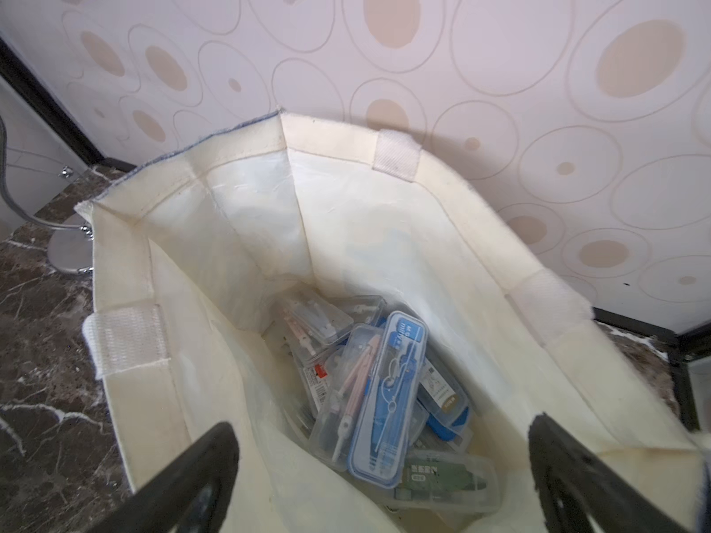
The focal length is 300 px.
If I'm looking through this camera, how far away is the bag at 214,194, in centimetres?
Roughly 27 cm
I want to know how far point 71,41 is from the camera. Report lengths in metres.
Roughly 0.49 m
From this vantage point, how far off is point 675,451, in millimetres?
Roughly 125 mm
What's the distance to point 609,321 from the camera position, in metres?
Roughly 0.46 m
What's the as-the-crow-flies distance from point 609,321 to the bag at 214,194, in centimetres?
Roughly 59 cm
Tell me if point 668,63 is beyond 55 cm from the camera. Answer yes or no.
No
